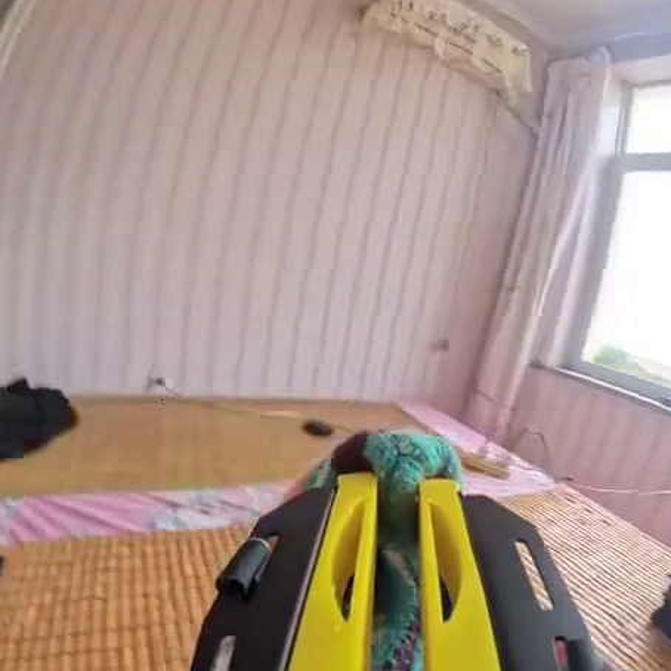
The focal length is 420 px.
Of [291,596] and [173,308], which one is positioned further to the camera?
[173,308]

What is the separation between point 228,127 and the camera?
1.65 m

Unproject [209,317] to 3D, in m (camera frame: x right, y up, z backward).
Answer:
(-0.524, 0.094, -1.753)

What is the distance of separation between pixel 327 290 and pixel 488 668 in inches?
75.18

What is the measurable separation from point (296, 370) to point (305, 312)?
26.4 centimetres

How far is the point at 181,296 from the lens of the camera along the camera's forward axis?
1.70 metres

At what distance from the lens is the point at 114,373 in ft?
5.34

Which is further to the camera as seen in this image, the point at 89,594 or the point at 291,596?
the point at 89,594

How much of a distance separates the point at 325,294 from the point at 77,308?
1.05 m

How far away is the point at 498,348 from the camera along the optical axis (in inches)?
88.68

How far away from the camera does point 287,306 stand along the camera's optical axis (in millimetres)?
1882

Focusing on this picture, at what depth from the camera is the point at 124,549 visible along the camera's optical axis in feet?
2.25

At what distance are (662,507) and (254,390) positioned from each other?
1.93 metres

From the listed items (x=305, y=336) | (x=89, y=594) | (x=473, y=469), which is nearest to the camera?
(x=89, y=594)

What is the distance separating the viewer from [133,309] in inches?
64.26

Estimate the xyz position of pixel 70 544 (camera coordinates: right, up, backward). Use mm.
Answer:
(-542, -355, -669)

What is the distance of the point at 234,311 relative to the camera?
1.79 meters

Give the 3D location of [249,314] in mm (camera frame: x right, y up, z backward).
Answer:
(-368, 100, -1819)

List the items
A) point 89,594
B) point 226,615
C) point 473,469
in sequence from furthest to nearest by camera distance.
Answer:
point 473,469, point 89,594, point 226,615

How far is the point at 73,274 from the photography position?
151.6 cm

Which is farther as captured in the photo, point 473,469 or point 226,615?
point 473,469

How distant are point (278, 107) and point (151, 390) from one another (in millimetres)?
1275

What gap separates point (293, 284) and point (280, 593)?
5.997 ft
